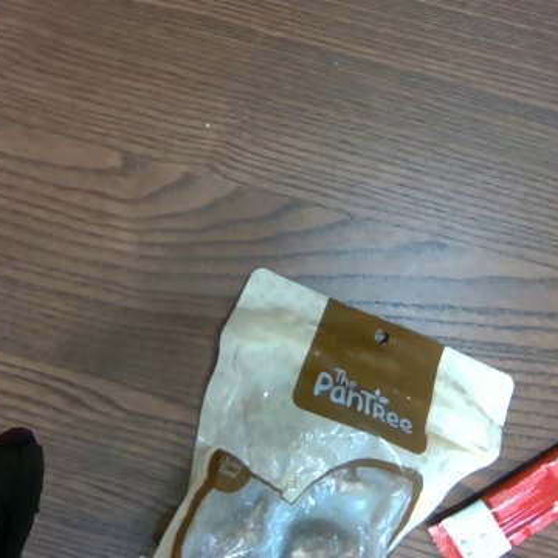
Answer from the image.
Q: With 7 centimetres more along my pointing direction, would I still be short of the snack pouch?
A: Yes
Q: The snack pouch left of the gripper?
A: No
